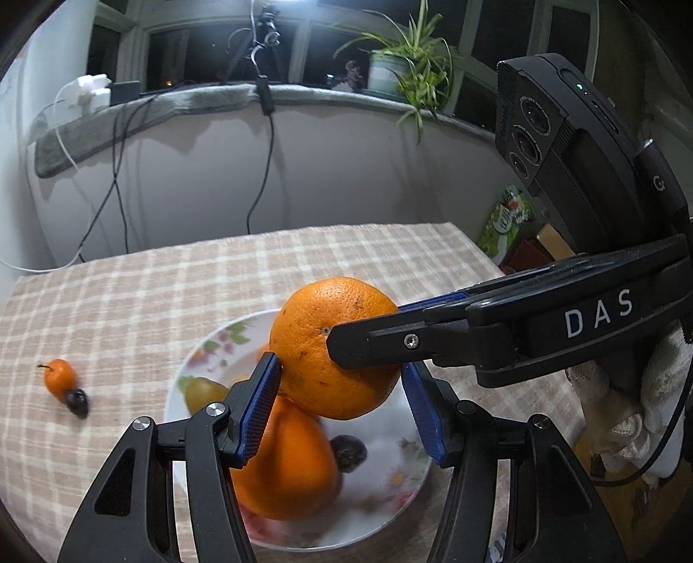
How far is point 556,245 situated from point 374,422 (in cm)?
75.6

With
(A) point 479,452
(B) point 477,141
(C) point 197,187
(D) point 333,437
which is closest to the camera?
(A) point 479,452

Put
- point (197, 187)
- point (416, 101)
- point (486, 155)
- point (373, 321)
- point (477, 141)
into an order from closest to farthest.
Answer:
point (373, 321) < point (416, 101) < point (197, 187) < point (477, 141) < point (486, 155)

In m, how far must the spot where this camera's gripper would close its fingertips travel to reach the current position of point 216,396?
0.08

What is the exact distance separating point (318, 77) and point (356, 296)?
117.4cm

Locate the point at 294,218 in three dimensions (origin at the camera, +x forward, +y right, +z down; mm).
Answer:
(520, -95, -140)

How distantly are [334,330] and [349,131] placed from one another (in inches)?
17.68

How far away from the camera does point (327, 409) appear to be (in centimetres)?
11.2

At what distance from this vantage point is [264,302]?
26.0 cm

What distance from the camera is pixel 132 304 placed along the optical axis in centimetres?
22.0

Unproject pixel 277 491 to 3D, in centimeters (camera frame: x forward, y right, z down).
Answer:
(9.2, -2.9, 9.2)

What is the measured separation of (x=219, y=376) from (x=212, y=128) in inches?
14.86

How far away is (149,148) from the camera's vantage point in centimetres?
30.3

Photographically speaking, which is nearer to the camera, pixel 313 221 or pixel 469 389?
pixel 469 389

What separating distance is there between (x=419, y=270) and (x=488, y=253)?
0.59 meters

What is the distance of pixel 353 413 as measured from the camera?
0.11 meters

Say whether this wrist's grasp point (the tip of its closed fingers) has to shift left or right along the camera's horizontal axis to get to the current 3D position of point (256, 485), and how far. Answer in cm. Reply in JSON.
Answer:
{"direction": "left", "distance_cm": 3.8}

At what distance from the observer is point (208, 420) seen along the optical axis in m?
0.07

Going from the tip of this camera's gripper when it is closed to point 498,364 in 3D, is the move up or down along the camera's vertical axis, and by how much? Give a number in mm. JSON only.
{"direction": "up", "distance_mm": 18}

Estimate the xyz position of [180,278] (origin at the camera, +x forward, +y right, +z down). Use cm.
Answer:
(26.2, -18.2, -1.0)

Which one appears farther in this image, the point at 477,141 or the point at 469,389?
the point at 477,141

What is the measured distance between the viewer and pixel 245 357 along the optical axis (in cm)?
19.1

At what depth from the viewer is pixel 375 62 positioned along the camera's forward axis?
0.42 m

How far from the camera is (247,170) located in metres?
0.41

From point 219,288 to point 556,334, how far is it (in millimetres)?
282

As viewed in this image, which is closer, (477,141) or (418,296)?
(418,296)

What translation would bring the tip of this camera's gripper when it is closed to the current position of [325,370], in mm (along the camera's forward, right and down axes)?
(-19, -7, 1)
